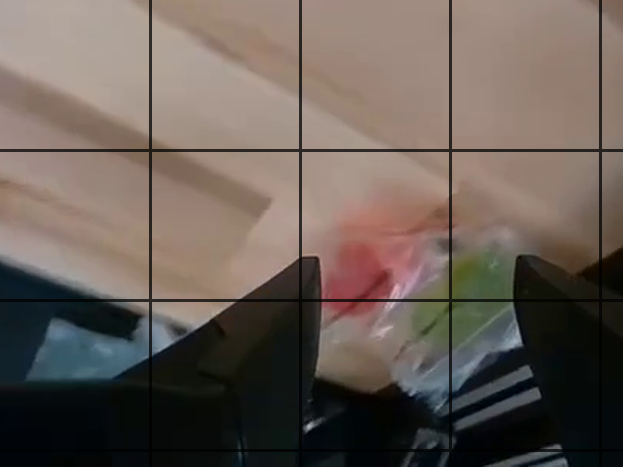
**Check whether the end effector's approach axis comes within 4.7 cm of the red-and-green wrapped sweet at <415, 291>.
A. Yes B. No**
A.

